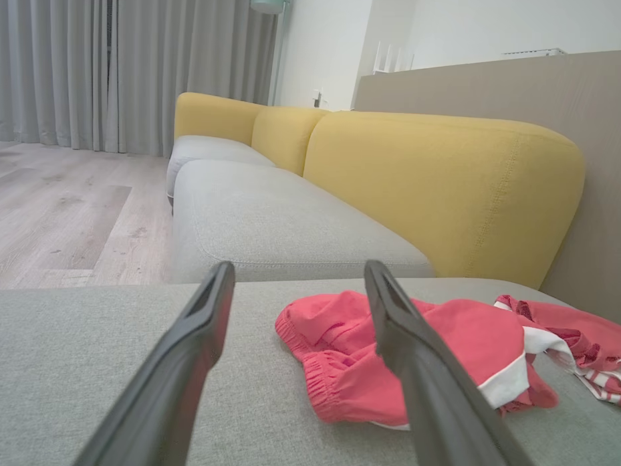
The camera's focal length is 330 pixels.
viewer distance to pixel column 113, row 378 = 229 millimeters.
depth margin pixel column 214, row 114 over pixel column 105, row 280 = 1576 millimeters.
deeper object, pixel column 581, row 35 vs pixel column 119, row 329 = Pixel column 581, row 35.
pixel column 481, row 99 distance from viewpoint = 1126 millimeters.
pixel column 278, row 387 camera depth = 251 millimeters.
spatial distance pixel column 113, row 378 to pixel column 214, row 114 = 2658 millimeters.
